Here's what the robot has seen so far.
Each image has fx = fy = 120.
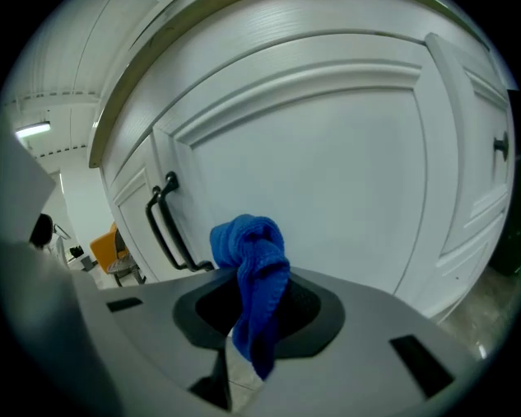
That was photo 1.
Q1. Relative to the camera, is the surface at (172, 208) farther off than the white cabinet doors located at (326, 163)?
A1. yes

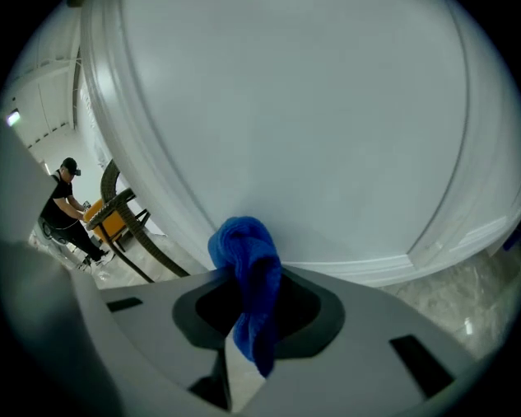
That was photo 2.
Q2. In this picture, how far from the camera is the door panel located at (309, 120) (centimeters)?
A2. roughly 4.2 centimeters

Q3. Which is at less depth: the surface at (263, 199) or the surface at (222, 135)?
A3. the surface at (222, 135)

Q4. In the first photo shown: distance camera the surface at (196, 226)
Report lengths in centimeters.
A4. roughly 13.1 centimeters

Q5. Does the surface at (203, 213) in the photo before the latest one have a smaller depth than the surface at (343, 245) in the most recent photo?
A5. no

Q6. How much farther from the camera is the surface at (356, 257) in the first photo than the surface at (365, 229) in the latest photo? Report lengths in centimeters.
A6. 2.7 centimeters

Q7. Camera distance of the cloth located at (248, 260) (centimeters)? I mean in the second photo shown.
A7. roughly 8.1 centimeters

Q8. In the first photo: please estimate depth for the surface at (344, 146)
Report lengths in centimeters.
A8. roughly 6.8 centimeters

